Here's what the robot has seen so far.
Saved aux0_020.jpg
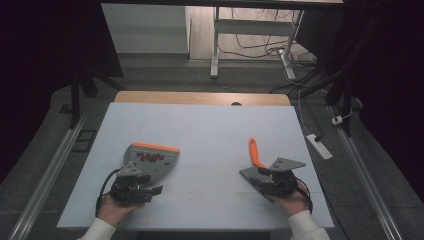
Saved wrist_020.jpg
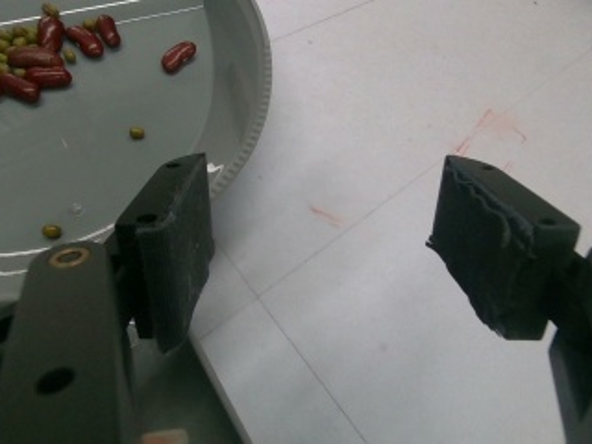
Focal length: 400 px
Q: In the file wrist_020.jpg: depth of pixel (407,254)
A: approx. 6.2 inches
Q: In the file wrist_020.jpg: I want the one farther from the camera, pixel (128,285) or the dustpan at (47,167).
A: the dustpan at (47,167)
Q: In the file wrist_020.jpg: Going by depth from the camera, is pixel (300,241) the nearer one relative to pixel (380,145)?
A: yes
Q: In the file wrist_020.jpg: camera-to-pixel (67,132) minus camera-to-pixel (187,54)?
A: approx. -0.9 inches
